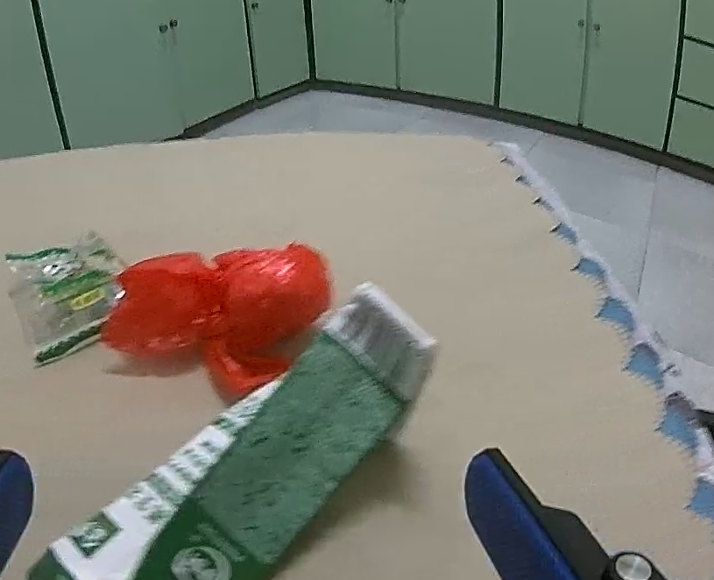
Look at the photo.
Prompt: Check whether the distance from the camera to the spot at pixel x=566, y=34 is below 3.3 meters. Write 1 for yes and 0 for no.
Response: 1

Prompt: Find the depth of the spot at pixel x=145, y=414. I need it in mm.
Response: Maybe 200 millimeters.

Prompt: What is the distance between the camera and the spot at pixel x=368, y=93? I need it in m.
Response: Approximately 2.389 meters.

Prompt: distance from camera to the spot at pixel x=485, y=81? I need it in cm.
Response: 205.9 centimeters or so.

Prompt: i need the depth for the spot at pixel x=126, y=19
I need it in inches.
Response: Depth: 59.4 inches.

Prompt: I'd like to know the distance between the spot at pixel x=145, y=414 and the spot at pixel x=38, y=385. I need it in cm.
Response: Best guess: 6.0 centimeters.

